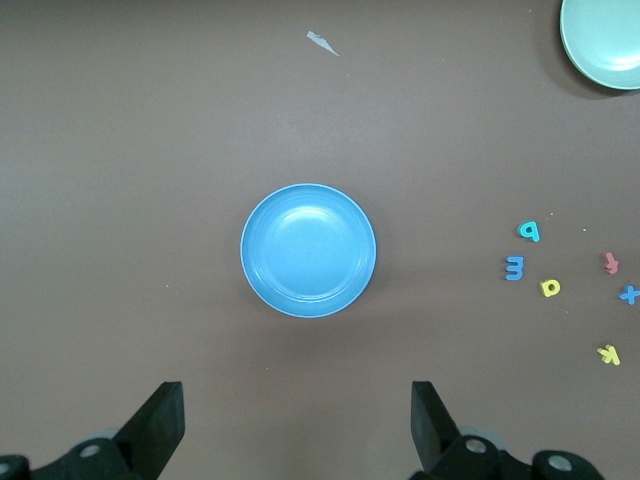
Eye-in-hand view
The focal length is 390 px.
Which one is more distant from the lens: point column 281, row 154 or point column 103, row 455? point column 281, row 154
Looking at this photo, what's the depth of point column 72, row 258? about 0.594 m
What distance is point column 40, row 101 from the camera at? about 0.567 m
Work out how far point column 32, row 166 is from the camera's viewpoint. about 0.578 m
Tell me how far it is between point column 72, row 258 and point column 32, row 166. about 0.149 m
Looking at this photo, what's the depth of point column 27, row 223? about 0.589 m
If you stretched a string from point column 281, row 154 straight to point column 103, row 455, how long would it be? about 0.505 m
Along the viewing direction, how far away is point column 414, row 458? about 0.622 m
